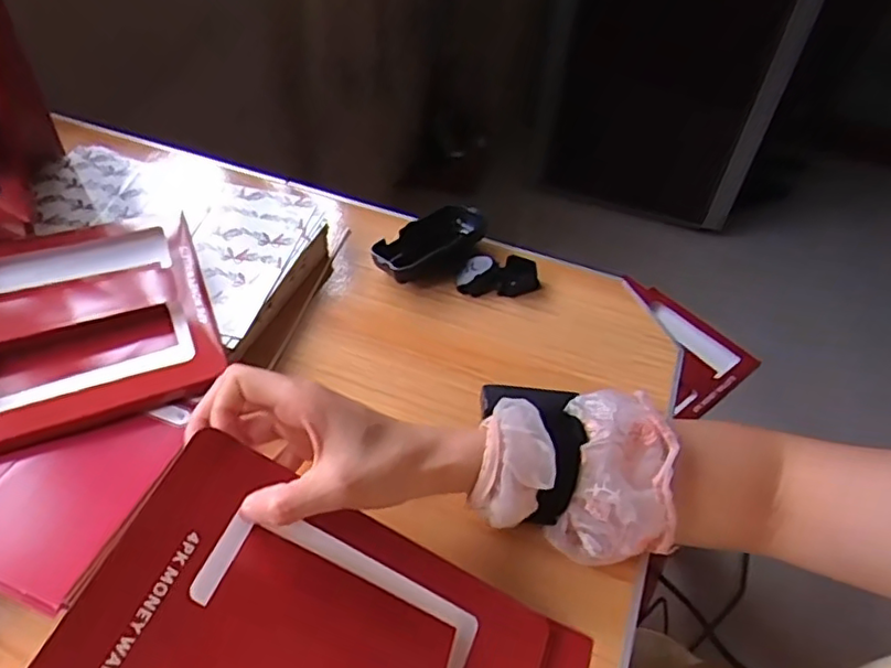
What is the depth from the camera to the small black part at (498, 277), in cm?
58.7
